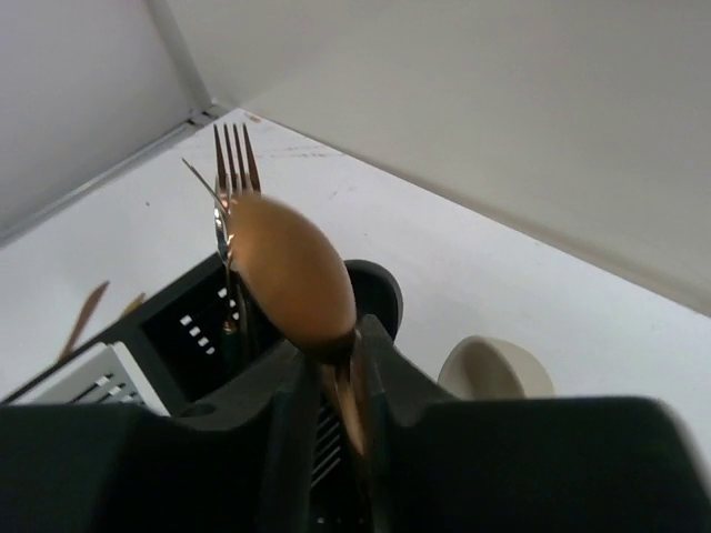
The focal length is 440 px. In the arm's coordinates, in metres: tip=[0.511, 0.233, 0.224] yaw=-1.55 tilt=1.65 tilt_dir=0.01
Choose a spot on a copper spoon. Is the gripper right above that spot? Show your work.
Copper spoon: at (294, 271)
Spot straight below the gripper: (390, 505)
Error right in the image ≈ -0.004 m
Error up in the image ≈ -0.015 m (as if seen from straight overhead; perspective puts the point's pixel above the landing spot)
Image right, in the arm's axes = (cos(yaw), sin(yaw)) = (cos(-1.55), sin(-1.55)) = (0.021, -1.000)
Image up, in the arm's axes = (-sin(yaw), cos(yaw)) = (1.000, 0.021)
Move = error right × image right + error up × image up = -0.004 × (0.021, -1.000) + (-0.015) × (1.000, 0.021) = (-0.015, 0.004) m
New position = tip + move = (0.511, 0.233) + (-0.015, 0.004) = (0.496, 0.237) m
Distance to move = √((-0.015)² + 0.004²) = 0.016 m
Lined up (within 0.02 m)? 0.016 < 0.02, so yes
